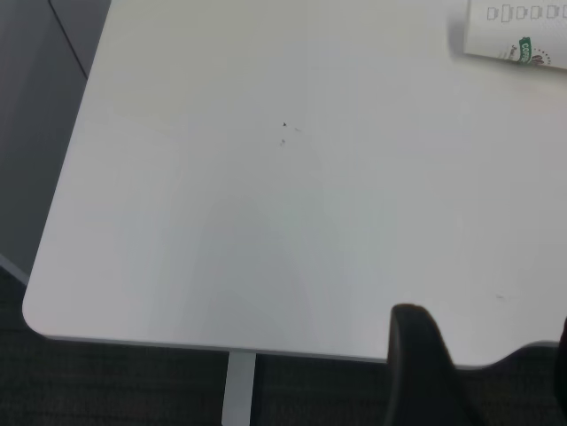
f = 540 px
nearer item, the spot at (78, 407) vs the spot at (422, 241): The spot at (422, 241).
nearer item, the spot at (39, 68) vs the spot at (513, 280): The spot at (513, 280).
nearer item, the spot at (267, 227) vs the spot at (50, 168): The spot at (267, 227).
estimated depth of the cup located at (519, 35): 556 millimeters.
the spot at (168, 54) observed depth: 614 millimeters.
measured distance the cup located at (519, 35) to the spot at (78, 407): 1161 millimeters.
